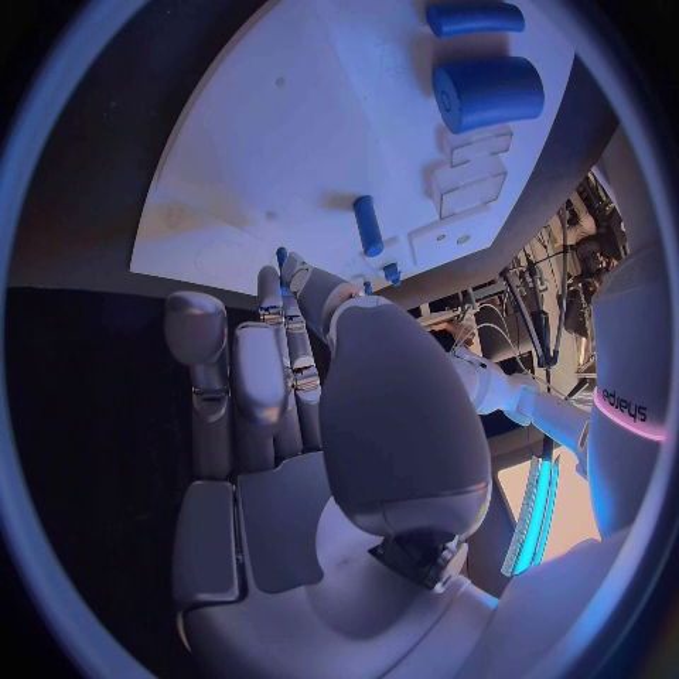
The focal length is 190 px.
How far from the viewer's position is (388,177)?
0.131 m

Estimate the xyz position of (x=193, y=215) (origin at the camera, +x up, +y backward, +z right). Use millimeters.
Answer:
(75, -110, -108)

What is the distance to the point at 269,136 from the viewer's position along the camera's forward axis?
8.1 cm

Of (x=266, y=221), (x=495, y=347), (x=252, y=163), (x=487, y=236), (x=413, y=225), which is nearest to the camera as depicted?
(x=252, y=163)

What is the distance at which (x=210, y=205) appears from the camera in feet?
0.357

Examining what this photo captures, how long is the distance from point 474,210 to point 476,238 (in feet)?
0.309

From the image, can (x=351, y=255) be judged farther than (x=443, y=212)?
Yes

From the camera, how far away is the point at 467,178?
0.116 meters

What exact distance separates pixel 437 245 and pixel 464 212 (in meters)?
0.069

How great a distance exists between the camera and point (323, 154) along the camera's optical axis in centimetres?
10.3

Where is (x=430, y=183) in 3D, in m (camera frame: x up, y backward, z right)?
(0.114, -0.140, 0.088)

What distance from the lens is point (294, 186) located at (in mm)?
121

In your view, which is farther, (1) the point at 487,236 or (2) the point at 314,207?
(1) the point at 487,236

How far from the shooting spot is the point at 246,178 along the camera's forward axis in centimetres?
10.2

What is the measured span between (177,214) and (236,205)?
4.7cm

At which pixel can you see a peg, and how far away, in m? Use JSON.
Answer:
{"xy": [368, 225], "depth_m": 0.130}

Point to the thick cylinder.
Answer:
[488, 92]

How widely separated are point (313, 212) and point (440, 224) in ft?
0.518

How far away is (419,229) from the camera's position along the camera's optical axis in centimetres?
21.1
